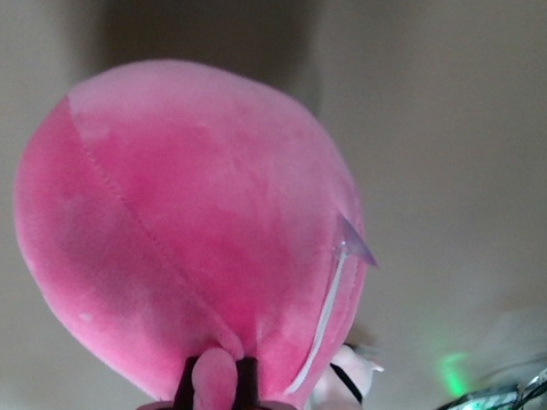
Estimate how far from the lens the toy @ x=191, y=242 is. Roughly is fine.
161 mm
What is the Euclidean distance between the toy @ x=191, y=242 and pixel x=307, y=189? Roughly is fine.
49 mm
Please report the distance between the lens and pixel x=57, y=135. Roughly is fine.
168 mm
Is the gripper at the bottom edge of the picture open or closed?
Closed around something
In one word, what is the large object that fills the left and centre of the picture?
Plush
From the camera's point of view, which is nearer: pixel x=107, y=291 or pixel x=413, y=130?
pixel x=107, y=291
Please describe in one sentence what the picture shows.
A large, rounded pink plush toy with visible seams and a white strip along its right side appears above dark gripper parts, against a plain greyish background with a green glow at the lower right.
